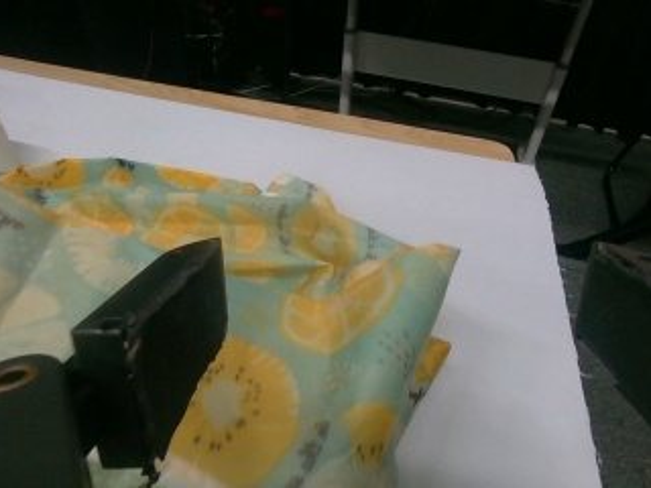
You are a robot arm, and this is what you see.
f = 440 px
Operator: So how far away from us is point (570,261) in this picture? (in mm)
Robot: 1207 millimetres
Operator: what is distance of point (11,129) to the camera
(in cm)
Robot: 39.2 centimetres
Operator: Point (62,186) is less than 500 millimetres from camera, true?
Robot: Yep
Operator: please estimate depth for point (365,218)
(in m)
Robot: 0.321 metres
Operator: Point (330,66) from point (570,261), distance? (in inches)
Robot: 55.5 inches
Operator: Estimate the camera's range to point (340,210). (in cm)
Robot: 32.6 centimetres
